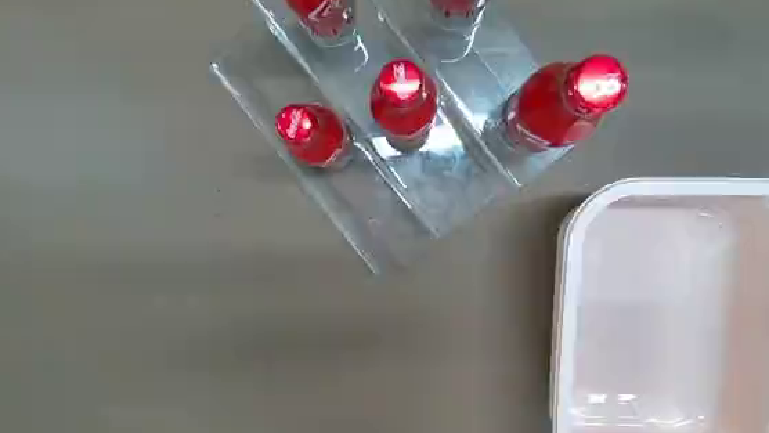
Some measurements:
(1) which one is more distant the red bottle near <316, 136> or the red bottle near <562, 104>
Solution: red bottle near <316, 136>
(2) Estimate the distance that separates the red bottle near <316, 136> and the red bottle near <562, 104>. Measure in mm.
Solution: 188
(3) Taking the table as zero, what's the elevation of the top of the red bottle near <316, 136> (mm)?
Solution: 207
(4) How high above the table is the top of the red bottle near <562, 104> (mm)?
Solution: 324
